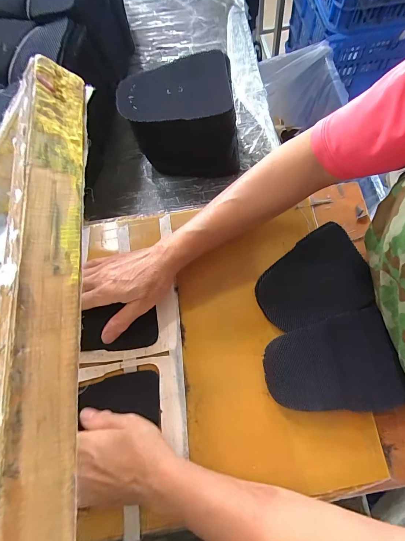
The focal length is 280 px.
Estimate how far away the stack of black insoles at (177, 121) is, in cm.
41.6
